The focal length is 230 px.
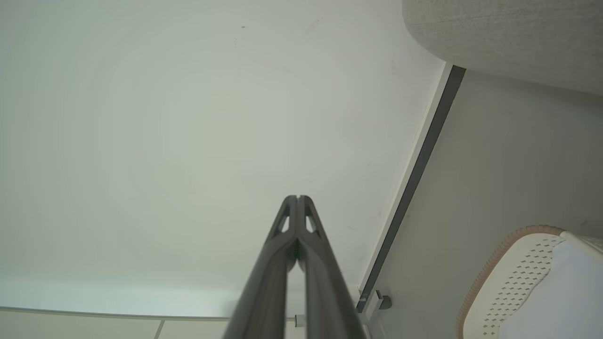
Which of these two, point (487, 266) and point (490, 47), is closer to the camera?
point (490, 47)

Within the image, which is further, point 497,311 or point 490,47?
point 497,311

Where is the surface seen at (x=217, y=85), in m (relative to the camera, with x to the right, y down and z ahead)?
(-0.214, -0.266, 0.598)

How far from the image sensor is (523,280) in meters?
0.380

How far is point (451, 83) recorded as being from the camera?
626 millimetres

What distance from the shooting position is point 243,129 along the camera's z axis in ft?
2.185

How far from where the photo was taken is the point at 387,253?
0.987 m

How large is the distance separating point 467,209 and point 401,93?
35.9cm

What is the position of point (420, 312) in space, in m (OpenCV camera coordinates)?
(0.404, 0.418, 0.755)

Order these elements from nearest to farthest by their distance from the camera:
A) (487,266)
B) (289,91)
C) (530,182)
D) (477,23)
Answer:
(477,23), (487,266), (530,182), (289,91)

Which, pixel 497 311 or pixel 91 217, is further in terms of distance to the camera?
pixel 91 217

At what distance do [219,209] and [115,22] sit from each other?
565 millimetres

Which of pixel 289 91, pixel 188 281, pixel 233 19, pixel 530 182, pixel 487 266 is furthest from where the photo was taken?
pixel 188 281

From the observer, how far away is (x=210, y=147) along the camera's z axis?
0.687 m

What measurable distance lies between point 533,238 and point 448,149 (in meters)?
0.402

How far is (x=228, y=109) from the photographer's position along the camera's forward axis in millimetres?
633

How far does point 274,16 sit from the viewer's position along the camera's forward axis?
0.525m

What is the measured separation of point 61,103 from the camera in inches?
23.17

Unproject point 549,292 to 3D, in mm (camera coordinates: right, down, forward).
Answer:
(421, 177, 360)

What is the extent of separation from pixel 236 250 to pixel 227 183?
30.9 centimetres

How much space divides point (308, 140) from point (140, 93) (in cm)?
46.5

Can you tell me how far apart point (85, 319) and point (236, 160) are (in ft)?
2.865

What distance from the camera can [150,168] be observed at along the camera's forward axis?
71.0 centimetres
